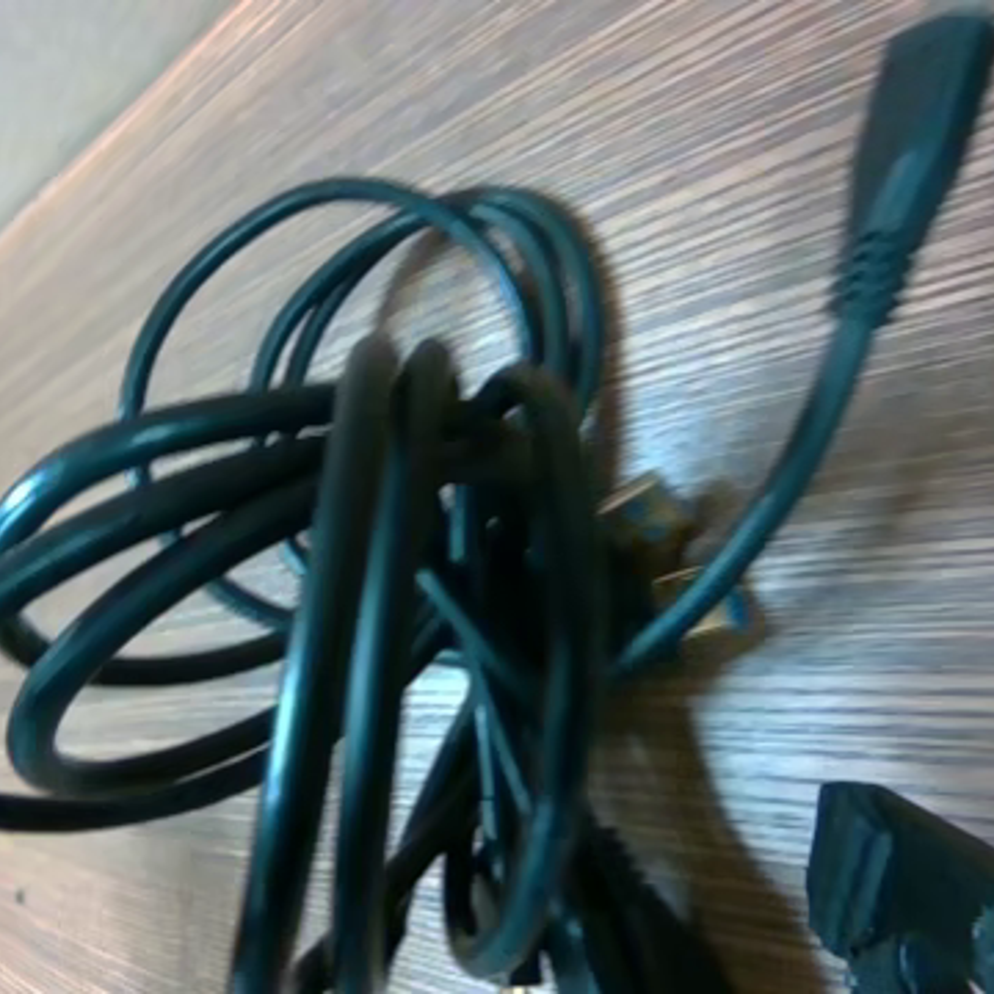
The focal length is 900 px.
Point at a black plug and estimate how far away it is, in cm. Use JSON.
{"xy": [942, 56], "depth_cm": 11.0}
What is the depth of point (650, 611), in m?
0.16
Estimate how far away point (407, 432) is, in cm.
10.2
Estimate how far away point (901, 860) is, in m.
0.08
